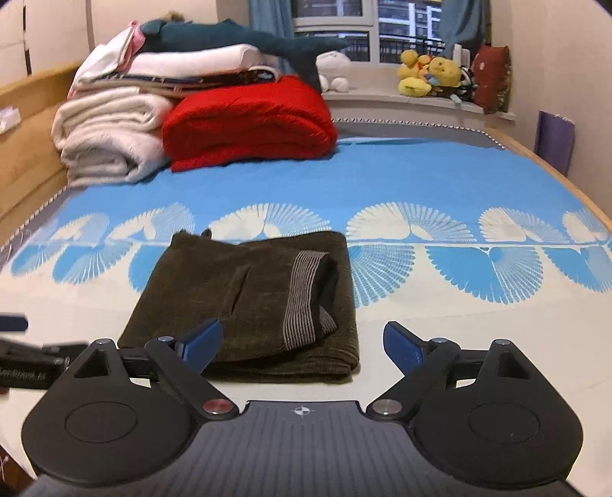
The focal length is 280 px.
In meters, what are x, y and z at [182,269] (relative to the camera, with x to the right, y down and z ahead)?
(-0.186, 0.020, 0.417)

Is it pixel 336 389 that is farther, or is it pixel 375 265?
pixel 375 265

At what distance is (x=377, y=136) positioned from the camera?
104.5cm

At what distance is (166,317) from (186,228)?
12.96 inches

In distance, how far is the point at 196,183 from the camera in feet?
2.715

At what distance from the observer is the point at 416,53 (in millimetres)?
1156

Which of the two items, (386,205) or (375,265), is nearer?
(375,265)

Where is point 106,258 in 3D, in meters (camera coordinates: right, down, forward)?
(-0.463, 0.004, 0.563)

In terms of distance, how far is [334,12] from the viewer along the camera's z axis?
1538 millimetres

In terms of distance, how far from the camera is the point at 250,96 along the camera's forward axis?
769 mm

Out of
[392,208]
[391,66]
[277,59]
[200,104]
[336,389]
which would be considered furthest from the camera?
[391,66]

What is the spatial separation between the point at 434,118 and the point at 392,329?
1.432 metres

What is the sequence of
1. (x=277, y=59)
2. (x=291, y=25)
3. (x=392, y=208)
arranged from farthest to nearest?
(x=291, y=25), (x=277, y=59), (x=392, y=208)

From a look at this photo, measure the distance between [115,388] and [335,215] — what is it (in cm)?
59.7

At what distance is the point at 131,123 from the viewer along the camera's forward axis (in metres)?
0.829

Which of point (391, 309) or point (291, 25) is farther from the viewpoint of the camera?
point (291, 25)

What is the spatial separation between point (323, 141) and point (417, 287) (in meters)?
0.598

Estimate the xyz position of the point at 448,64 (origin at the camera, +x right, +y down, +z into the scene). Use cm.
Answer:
(73.5, -97.0, 106.7)

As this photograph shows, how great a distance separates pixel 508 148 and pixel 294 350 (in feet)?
4.253

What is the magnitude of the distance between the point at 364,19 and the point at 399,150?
59.00 inches

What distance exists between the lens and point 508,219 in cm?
57.2

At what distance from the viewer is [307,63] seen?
85.8 centimetres

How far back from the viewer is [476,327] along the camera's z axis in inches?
14.37
